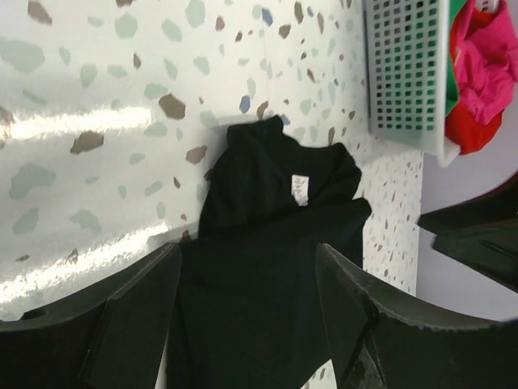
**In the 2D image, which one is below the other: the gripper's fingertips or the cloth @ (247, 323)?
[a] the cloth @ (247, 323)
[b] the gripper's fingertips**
[a] the cloth @ (247, 323)

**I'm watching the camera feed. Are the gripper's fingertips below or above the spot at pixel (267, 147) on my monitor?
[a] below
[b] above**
[a] below

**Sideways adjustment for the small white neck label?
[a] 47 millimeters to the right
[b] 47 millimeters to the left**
[a] 47 millimeters to the right

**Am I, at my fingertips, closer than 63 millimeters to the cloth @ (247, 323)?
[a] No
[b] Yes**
[a] No

